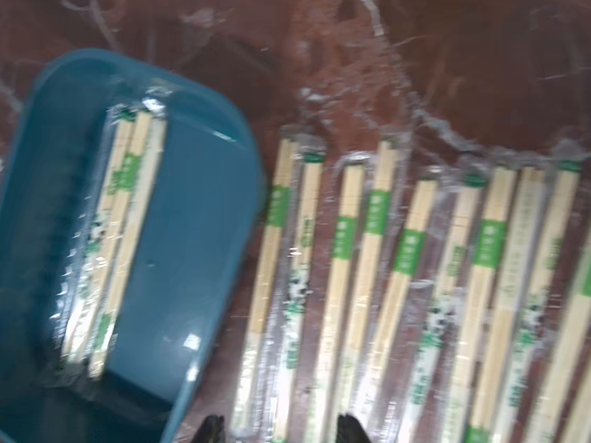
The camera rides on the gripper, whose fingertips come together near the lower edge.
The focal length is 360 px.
(1) Say whether the arm needs to shift left or right to align with the green label located at (408, 255).
A: right
B: left
Solution: A: right
(2) How much more forward travel do the fingers need to be level with the green label located at (408, 255)?
A: 0.137 m
B: 0.274 m
Solution: A: 0.137 m
